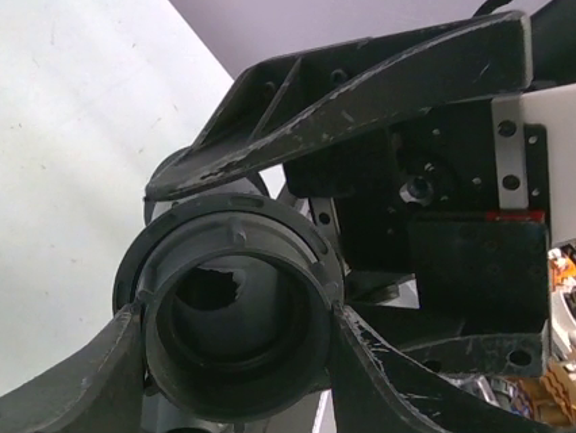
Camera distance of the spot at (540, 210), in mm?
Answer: Approximately 195 mm.
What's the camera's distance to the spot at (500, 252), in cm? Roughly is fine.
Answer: Approximately 20 cm.
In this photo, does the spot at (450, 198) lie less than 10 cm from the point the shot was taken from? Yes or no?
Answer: No.
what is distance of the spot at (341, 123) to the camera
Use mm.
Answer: Approximately 167 mm.
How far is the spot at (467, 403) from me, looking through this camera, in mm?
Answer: Approximately 78 mm.
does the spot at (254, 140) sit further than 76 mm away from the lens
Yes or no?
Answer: Yes.
